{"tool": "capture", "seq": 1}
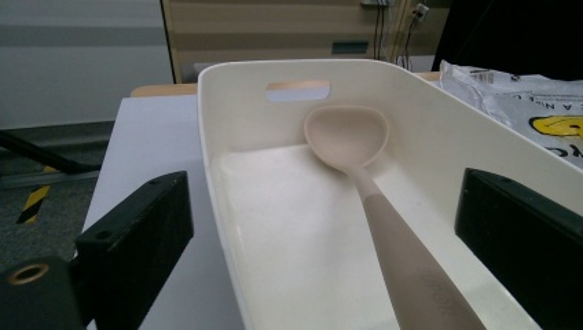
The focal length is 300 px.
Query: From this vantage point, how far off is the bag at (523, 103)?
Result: 46.9 centimeters
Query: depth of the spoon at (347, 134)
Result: 31.9 centimeters
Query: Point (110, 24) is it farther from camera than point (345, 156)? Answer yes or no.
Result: Yes
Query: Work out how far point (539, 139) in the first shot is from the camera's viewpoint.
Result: 40.0 centimeters
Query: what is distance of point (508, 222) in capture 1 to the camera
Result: 7.9 centimeters
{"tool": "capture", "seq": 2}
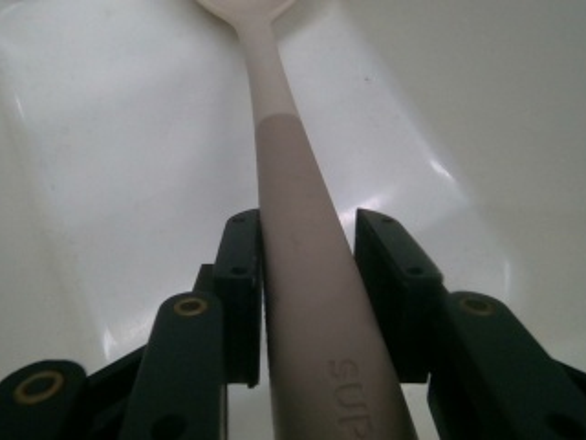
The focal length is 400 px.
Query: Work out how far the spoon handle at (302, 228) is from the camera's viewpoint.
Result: 9.5 centimeters
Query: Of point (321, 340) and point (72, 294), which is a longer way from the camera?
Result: Point (72, 294)
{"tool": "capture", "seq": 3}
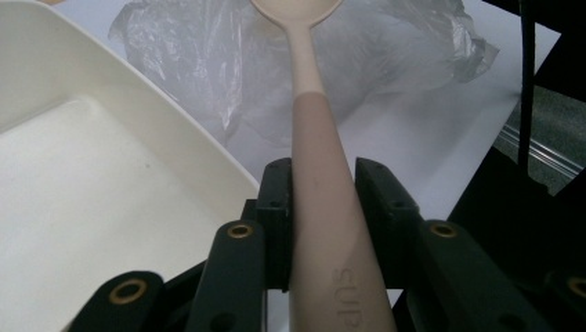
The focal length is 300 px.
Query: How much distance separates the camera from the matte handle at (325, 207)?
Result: 8.4 centimeters
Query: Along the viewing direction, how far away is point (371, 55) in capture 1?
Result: 165.1 centimeters
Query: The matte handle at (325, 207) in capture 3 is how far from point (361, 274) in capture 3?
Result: 2.2 centimeters
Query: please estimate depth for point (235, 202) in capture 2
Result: 18.0 centimeters
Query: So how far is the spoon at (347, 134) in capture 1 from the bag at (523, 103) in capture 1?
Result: 34.9 centimeters
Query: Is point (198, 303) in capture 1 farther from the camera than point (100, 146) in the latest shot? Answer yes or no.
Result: No
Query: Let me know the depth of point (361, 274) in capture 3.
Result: 6.8 centimeters
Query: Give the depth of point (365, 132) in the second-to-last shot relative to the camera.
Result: 20.3 centimeters
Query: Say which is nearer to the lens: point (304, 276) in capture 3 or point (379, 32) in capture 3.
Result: Point (304, 276) in capture 3
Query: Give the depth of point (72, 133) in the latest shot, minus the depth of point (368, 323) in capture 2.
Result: 19.3 centimeters
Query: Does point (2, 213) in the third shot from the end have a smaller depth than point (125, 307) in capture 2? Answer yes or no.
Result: No
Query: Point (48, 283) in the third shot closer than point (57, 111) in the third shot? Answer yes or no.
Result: Yes
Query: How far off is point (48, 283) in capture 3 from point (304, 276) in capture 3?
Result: 22.6 centimeters
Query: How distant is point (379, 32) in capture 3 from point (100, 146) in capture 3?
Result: 35.1 centimeters
